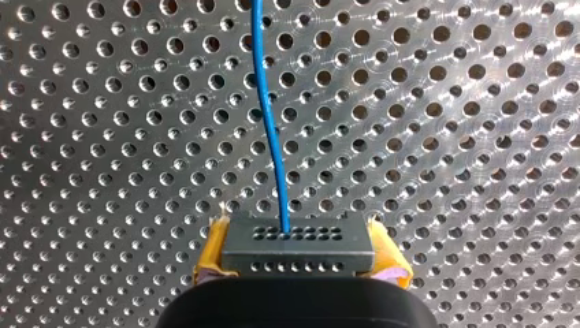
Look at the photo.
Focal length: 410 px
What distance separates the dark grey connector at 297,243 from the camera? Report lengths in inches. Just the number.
4.4

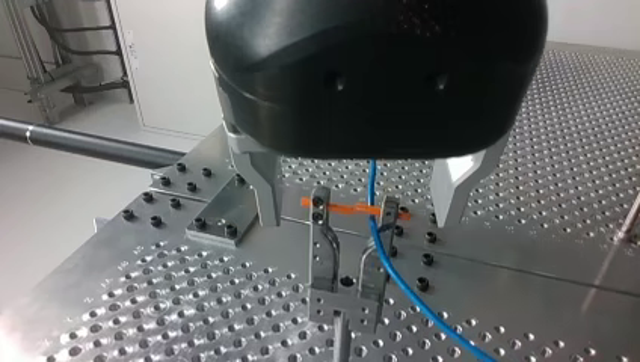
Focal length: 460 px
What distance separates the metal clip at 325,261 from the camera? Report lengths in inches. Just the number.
7.3

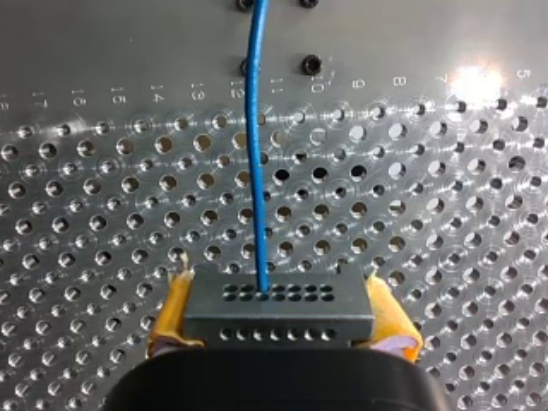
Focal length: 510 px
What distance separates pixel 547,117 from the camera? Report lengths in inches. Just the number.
10.3

